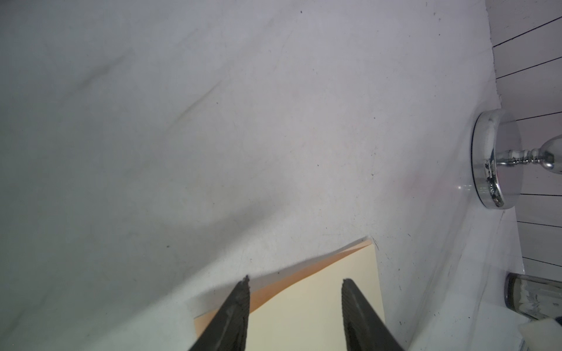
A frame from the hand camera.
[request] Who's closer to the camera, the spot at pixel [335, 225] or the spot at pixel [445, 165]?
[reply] The spot at pixel [335, 225].
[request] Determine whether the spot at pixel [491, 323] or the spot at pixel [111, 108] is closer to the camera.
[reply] The spot at pixel [111, 108].
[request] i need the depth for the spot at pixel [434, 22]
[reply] 24.2 centimetres.
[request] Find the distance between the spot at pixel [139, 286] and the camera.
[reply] 9.4 centimetres.
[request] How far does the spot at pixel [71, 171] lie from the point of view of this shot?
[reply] 8.4 centimetres.
